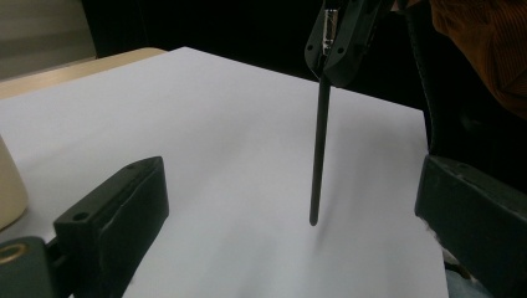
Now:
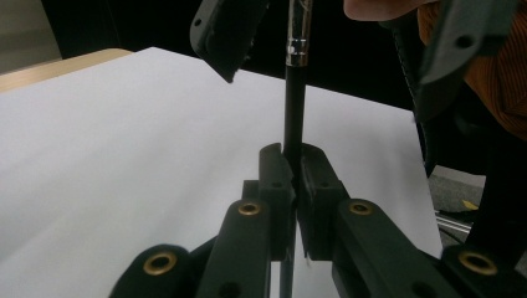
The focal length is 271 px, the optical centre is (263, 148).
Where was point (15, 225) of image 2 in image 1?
[93, 183]
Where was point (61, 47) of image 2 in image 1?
[97, 46]
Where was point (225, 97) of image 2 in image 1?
[252, 93]
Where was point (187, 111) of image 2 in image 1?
[219, 103]
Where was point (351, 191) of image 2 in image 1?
[362, 175]
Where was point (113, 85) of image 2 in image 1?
[155, 79]
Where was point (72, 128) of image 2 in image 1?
[125, 114]
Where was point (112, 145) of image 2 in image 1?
[159, 129]
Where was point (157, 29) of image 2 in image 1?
[184, 30]
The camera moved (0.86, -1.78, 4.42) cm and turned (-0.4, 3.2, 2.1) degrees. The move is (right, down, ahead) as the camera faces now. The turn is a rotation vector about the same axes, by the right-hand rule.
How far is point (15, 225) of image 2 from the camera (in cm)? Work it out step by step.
Same point in image 1: (93, 183)
Lens distortion: small
Without the rotation = (93, 183) rotated by (0.4, -3.2, -2.1) degrees = (73, 189)
Shift in x = 73 − 15 = 58 px
Pixels from centre = 73 − 263 = -190 px
Depth = (focal length × move right − pixels from centre × move ahead) / shift = (271 × 0.86 − (-190) × 4.42) / 58 = (233.06 − (-839.8)) / 58 = 1072.86 / 58 = 18.5 cm
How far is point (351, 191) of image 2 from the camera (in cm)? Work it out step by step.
Same point in image 1: (362, 175)
Lens distortion: small
Without the rotation = (362, 175) rotated by (0.4, -3.2, -2.1) degrees = (346, 169)
Shift in y = 169 − 191 = -22 px
Pixels from centre = 169 − 148 = 21 px
Depth = (focal length × move down − pixels from centre × move ahead) / shift = (271 × (-1.78) − 21 × 4.42) / (-22) = (-482.38 − 92.82) / (-22) = -575.2 / (-22) = 26.1 cm
